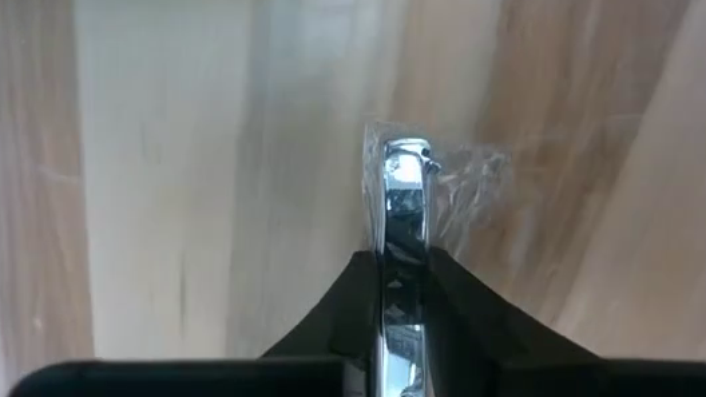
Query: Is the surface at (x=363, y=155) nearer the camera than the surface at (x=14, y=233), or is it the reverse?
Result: the surface at (x=363, y=155)
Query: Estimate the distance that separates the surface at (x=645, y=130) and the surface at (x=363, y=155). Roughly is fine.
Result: 60 mm
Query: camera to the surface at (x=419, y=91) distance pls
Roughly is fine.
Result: 93 mm
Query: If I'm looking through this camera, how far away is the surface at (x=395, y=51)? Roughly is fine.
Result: 91 mm
